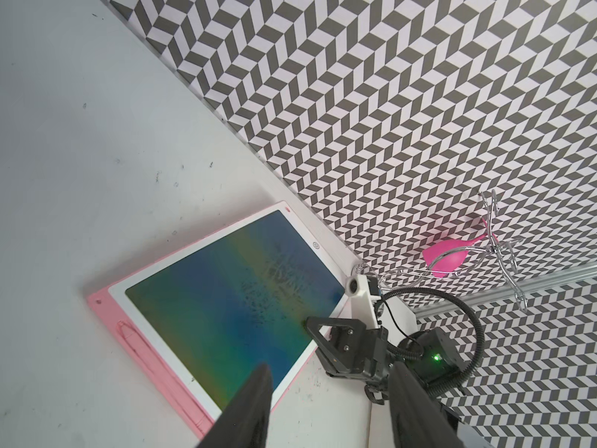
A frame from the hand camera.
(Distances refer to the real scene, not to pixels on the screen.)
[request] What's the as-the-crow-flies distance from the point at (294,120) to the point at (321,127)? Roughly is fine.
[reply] 5 centimeters.
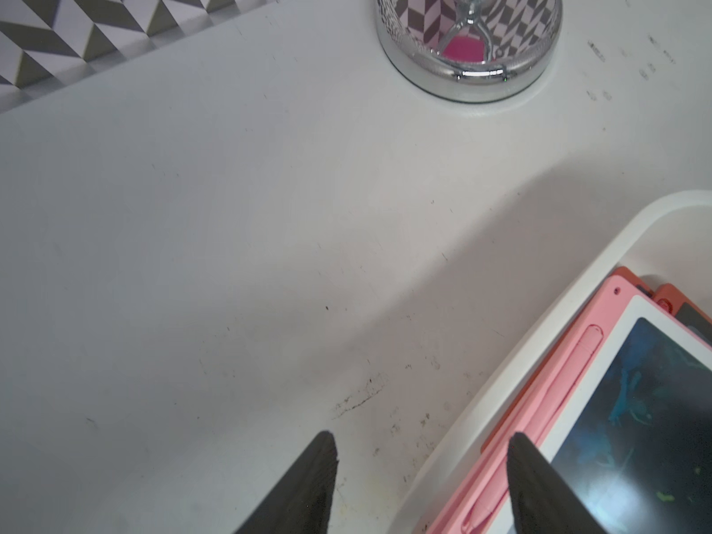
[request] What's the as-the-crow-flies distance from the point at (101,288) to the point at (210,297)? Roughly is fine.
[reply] 8 centimeters.
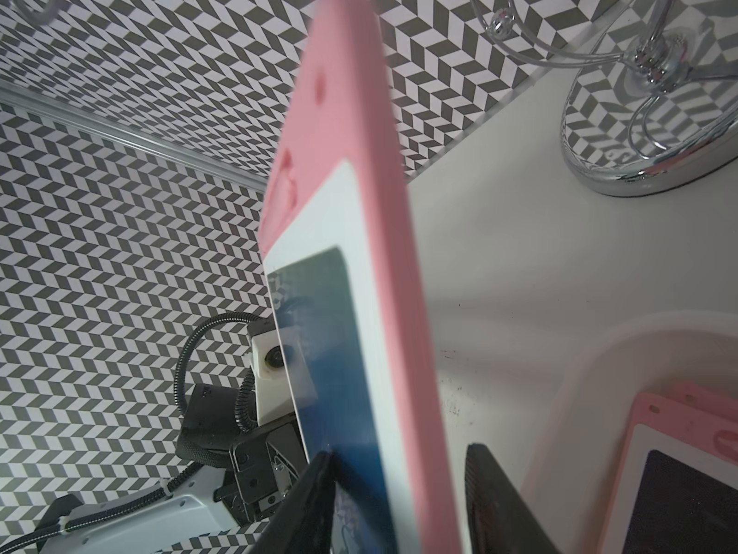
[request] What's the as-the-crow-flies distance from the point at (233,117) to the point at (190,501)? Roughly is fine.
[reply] 55 centimeters.
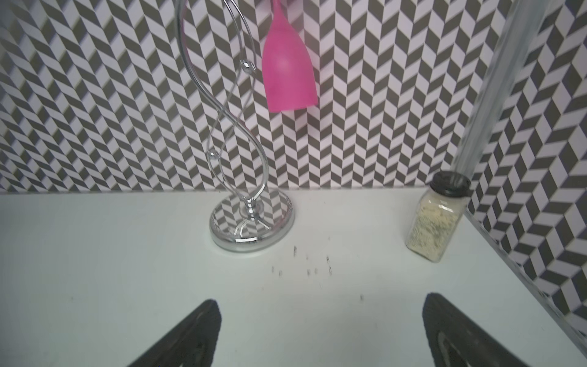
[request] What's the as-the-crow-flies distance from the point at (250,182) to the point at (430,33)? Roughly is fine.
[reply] 43 centimeters.
